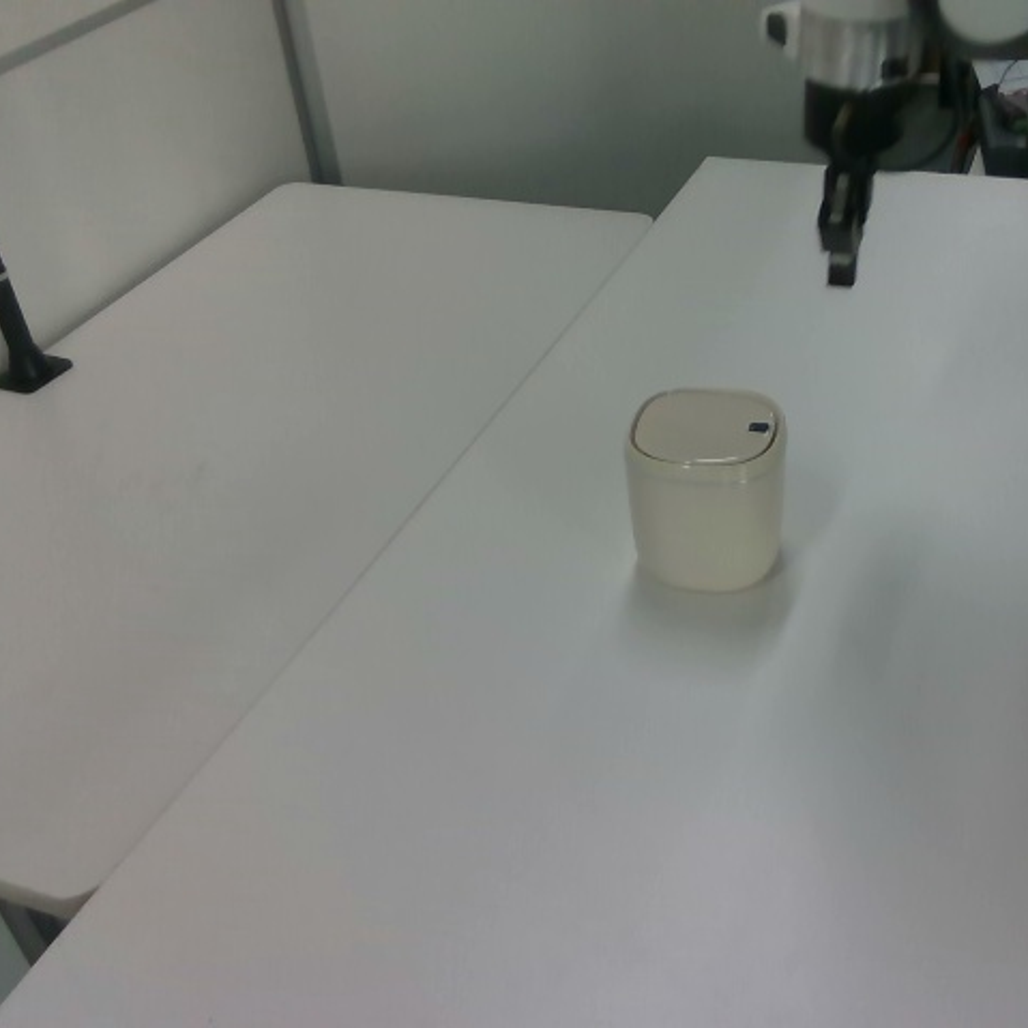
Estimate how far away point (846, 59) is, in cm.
91.3
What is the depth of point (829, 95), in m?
0.946
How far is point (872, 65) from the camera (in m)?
0.913
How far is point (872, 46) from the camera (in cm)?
90.4
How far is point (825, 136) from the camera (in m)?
0.965
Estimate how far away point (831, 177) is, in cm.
97.9
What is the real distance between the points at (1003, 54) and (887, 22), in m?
0.109
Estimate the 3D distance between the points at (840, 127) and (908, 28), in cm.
8.3
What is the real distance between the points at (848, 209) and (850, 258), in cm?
5.7
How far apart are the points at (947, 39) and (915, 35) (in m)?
0.109
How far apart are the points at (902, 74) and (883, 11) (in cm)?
4.6
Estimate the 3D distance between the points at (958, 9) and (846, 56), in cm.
13.3
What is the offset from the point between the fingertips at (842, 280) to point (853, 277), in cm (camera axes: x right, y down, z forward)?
0.7, 0.1, -1.3
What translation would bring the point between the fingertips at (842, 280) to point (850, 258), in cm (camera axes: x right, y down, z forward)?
0.3, -1.3, -2.5
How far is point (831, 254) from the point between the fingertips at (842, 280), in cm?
3.0
